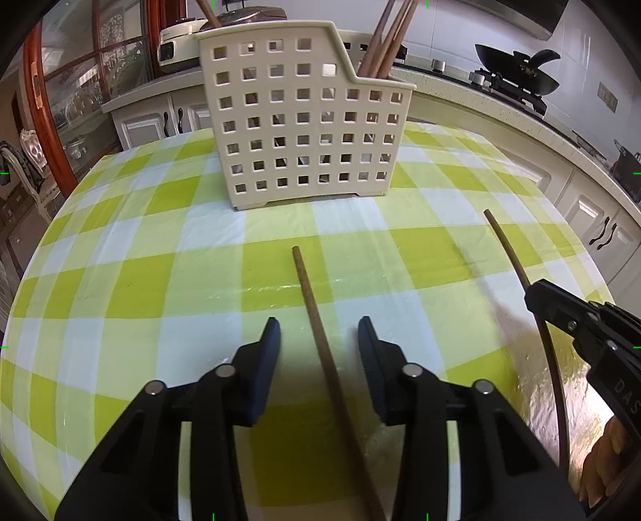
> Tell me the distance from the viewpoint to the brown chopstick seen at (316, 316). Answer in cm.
14.3 centimeters
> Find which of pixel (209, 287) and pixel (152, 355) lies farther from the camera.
Pixel (209, 287)
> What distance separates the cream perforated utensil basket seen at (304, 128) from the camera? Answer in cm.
15.4 centimeters
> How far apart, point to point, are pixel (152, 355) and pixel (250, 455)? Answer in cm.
8.4 centimeters
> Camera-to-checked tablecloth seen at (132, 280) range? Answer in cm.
15.3 centimeters
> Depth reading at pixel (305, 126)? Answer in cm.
15.3 centimeters
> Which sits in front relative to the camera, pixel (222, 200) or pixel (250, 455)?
Pixel (250, 455)
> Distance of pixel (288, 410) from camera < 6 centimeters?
No
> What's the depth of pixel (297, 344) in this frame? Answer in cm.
13.3 centimeters
